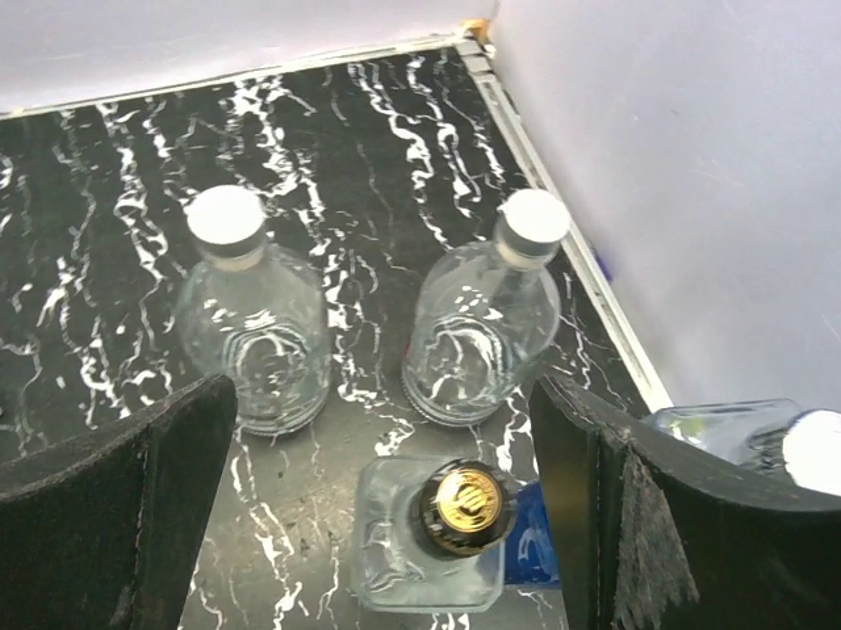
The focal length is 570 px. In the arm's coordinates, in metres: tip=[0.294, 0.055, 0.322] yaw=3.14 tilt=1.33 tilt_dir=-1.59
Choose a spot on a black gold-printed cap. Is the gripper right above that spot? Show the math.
Black gold-printed cap: at (464, 504)
Going straight down, the gripper lands at: (371, 483)
Error right in the image ≈ 0.026 m
Error up in the image ≈ -0.025 m
Image right, in the arm's axes = (cos(yaw), sin(yaw)) = (cos(3.14), sin(3.14)) = (-1.000, 0.002)
Image up, in the arm's axes = (-sin(yaw), cos(yaw)) = (-0.002, -1.000)
Move = error right · image right + error up · image up = 0.026 · (-1.000, 0.002) + (-0.025) · (-0.002, -1.000) = (-0.026, 0.025) m
Target = tip + move = (0.294, 0.055) + (-0.026, 0.025) = (0.268, 0.080) m
Length of the move = √((-0.026)² + 0.025²) = 0.036 m
Lined up (within 0.02 m)? 0.036 ≥ 0.02, so no
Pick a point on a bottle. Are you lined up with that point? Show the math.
Bottle: at (251, 309)
Going straight down, the gripper lands at: (371, 483)
Error right in the image ≈ -0.067 m
Error up in the image ≈ 0.095 m
Image right, in the arm's axes = (cos(yaw), sin(yaw)) = (cos(3.14), sin(3.14)) = (-1.000, 0.002)
Image up, in the arm's axes = (-sin(yaw), cos(yaw)) = (-0.002, -1.000)
Move = error right · image right + error up · image up = -0.067 · (-1.000, 0.002) + 0.095 · (-0.002, -1.000) = (0.067, -0.095) m
Target = tip + move = (0.294, 0.055) + (0.067, -0.095) = (0.361, -0.040) m
Length of the move = √(0.067² + (-0.095)²) = 0.116 m
Lined up (within 0.02 m)? 0.116 ≥ 0.02, so no
